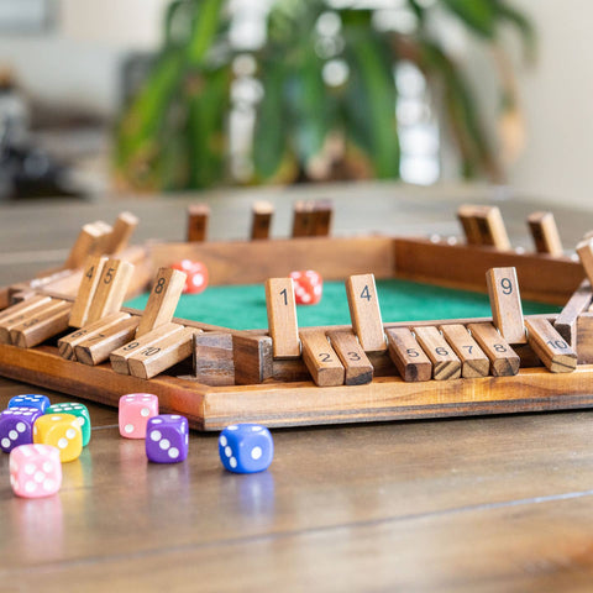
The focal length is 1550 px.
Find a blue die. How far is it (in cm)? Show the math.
Pixel: (246, 447)
Edge pixels: (219, 446), (273, 450)
Span in the image = √((273 - 219)² + (450 - 446)²) = 54 px
Physical span ≈ 1.9 cm
Distance = focal length · physical span / span in the image = 1550 · 1.9 / 54 = 54.5 cm
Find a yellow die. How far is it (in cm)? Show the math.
Pixel: (59, 434)
Edge pixels: (38, 418), (82, 450)
Span in the image = √((82 - 38)² + (450 - 418)²) = 54 px
Physical span ≈ 2.0 cm
Distance = focal length · physical span / span in the image = 1550 · 2.0 / 54 = 57.4 cm
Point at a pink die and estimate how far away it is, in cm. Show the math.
Pixel: (35, 471)
Edge pixels: (33, 445), (36, 497)
Span in the image = √((36 - 33)² + (497 - 445)²) = 52 px
Physical span ≈ 1.8 cm
Distance = focal length · physical span / span in the image = 1550 · 1.8 / 52 = 53.7 cm
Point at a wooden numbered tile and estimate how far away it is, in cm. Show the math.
Pixel: (282, 318)
Edge pixels: (277, 278), (288, 357)
Span in the image = √((288 - 277)² + (357 - 278)²) = 80 px
Physical span ≈ 3.2 cm
Distance = focal length · physical span / span in the image = 1550 · 3.2 / 80 = 62.0 cm
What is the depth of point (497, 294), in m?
0.63
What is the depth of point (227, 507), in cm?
51.7
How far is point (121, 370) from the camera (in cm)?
62.1
